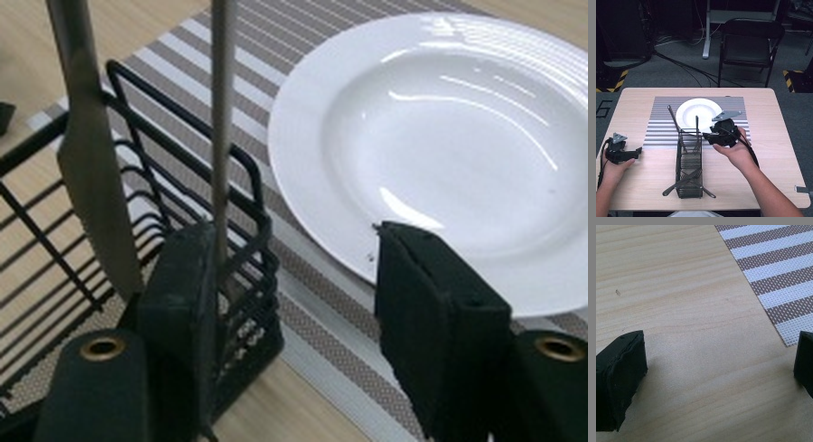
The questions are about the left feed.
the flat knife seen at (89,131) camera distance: 16.7 cm
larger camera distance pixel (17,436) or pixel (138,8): pixel (138,8)
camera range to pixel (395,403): 24.1 cm
